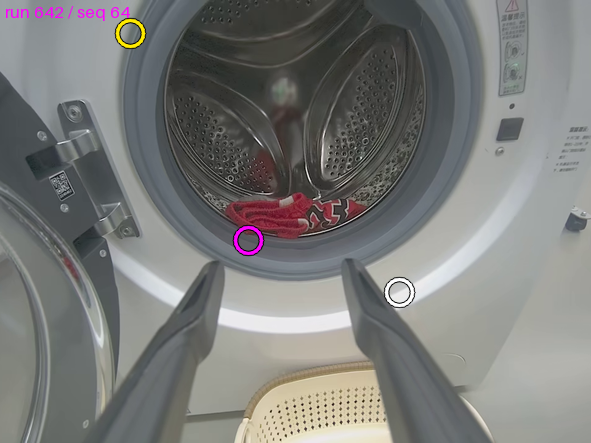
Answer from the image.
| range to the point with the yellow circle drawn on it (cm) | 21.2 |
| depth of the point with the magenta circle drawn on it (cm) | 35.3 |
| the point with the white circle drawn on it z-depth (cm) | 37.4 |
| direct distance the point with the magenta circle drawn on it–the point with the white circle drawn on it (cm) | 19.7 |
